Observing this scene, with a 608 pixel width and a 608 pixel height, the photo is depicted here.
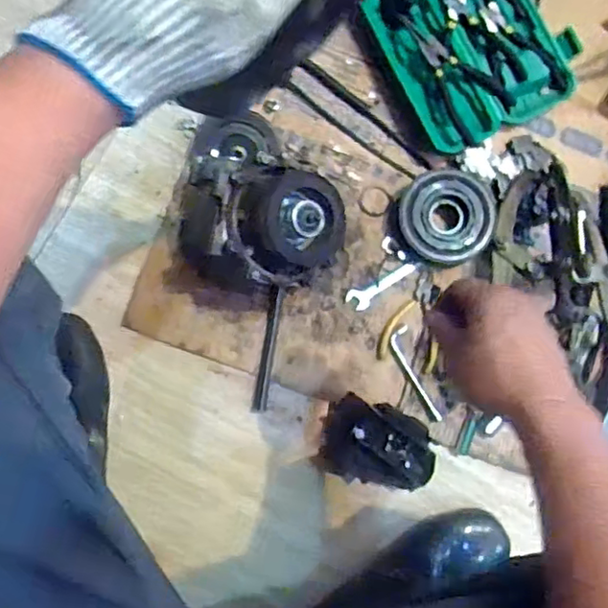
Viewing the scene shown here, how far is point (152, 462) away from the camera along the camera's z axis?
73.6cm

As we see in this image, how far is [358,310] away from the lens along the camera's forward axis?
75.6 centimetres

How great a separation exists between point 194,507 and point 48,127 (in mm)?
582

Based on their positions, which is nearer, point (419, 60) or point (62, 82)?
point (62, 82)

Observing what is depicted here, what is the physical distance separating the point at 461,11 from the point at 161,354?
54.8 cm

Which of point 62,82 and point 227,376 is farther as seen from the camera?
point 227,376

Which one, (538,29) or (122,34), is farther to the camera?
(538,29)

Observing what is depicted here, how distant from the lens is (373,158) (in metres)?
0.796

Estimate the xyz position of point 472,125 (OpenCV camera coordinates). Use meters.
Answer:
(0.205, -0.217, 0.774)

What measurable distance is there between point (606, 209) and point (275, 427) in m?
0.482

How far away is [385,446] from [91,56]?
0.547 metres

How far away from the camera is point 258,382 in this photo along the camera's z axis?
741 millimetres

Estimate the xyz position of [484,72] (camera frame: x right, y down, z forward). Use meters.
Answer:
(0.217, -0.278, 0.763)

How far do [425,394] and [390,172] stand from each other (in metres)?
0.275

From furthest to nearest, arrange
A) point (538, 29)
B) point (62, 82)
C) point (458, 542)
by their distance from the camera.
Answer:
1. point (538, 29)
2. point (458, 542)
3. point (62, 82)

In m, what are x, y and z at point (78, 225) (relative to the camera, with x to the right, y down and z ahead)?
(-0.264, -0.091, 0.744)

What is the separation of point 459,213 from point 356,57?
0.767 feet

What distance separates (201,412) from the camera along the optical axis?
2.440ft

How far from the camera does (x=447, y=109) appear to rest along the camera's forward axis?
0.760 metres

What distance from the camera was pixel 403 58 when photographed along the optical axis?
0.757 meters

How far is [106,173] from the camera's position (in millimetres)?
752

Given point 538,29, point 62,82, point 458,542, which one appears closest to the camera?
point 62,82

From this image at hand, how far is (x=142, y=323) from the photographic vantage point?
73.9 centimetres
